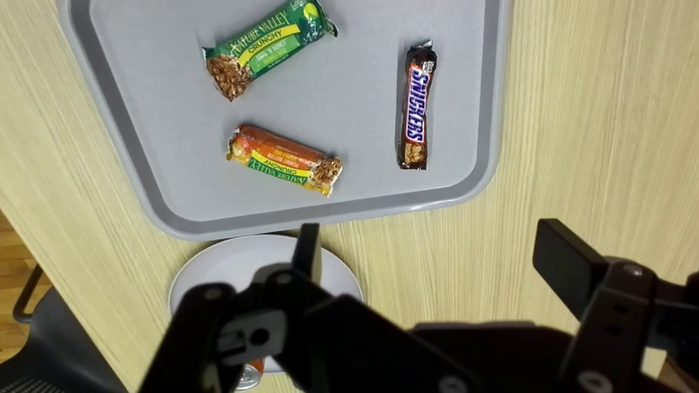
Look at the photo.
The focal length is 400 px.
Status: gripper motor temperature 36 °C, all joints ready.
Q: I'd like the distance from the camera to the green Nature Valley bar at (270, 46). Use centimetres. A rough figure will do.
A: roughly 37 cm
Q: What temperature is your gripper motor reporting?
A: 36 °C
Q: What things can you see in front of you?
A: I can see two Nature Valley bars and a Snickers bar on a tray, a plate with a can partly hidden by my gripper, a table and a chair.
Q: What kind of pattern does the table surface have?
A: A light wood grain
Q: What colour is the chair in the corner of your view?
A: The chair is black.
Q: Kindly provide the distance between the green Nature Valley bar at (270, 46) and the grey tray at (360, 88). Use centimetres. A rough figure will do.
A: roughly 10 cm
